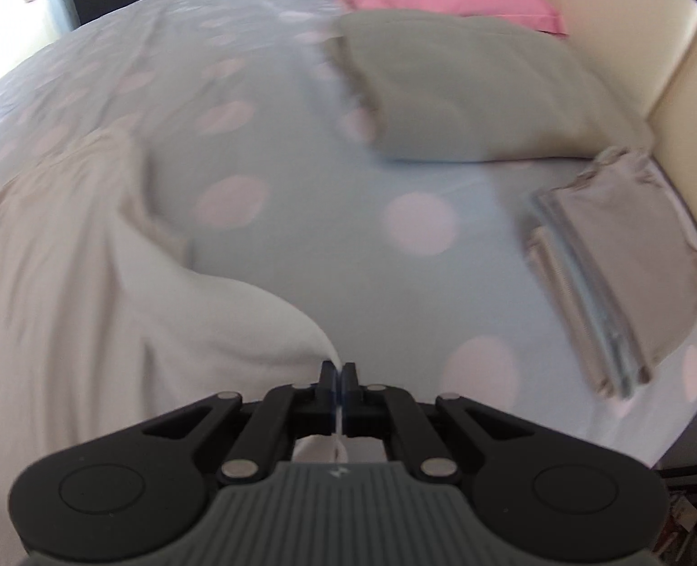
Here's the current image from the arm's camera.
<question>Determine the distance from pixel <507, 235> to pixel <461, 181>. I need it in inches.</question>
<answer>About 3.0 inches.</answer>
<question>how far apart pixel <499, 131> and pixel <127, 530>
I need it in inches.</question>
<answer>About 17.2 inches.</answer>
<question>What's the z-distance of pixel <461, 181> from the camera (inches)?</question>
<answer>About 13.5 inches.</answer>
<question>What's the camera depth reading for pixel <216, 425> (inches)?</question>
<answer>About 2.8 inches.</answer>
